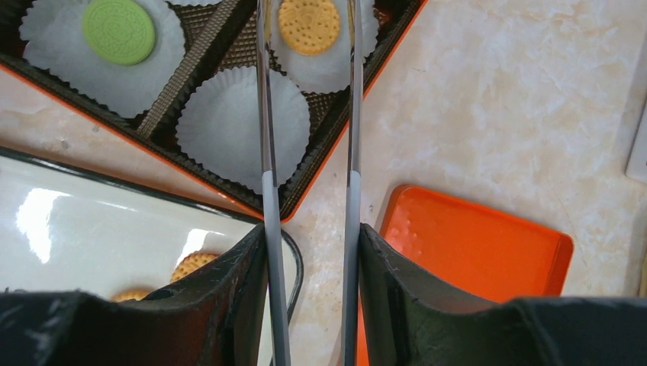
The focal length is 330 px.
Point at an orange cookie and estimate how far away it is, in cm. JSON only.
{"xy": [309, 25], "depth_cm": 24.8}
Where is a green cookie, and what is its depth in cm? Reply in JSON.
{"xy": [118, 31], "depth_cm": 22.4}
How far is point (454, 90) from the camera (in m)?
0.299
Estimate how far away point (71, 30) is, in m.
0.217
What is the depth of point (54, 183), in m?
0.232
